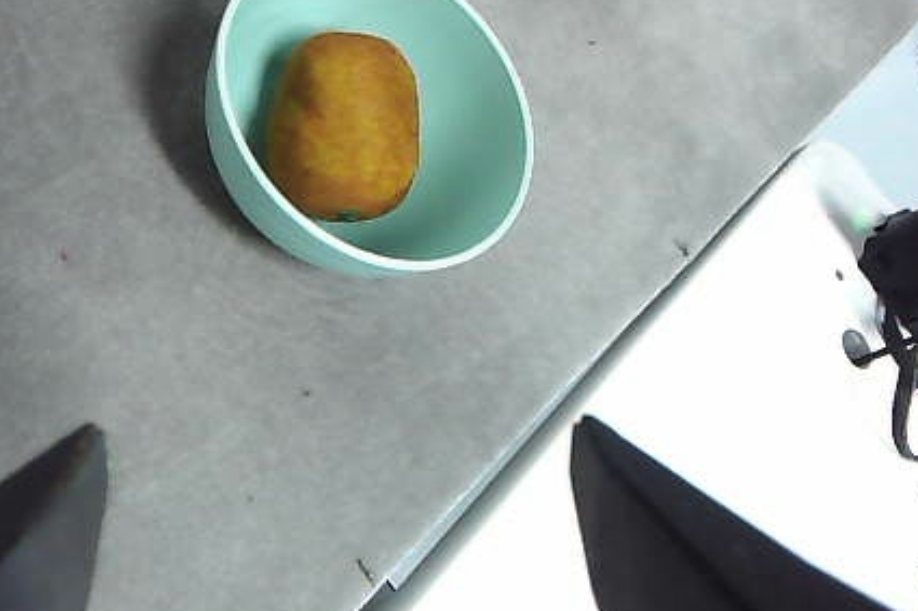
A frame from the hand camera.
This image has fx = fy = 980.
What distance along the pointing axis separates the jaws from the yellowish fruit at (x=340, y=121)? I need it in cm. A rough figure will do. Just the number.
21
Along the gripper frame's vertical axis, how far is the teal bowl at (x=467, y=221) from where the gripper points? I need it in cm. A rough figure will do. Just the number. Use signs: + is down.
5
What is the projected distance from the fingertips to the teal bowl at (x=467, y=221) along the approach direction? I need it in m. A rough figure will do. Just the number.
0.22
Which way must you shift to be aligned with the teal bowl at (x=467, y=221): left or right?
right
